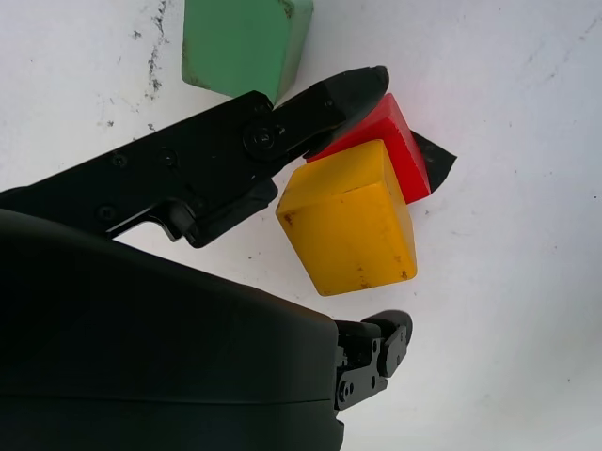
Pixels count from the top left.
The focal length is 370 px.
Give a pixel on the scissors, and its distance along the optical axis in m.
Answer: No scissors in view.
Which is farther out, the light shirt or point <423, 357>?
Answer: Not found.
What is the depth value of the red block?
Answer: About 0.174 meters.
What's the distance to the yellow block from the camera position?
Answer: About 0.146 meters.
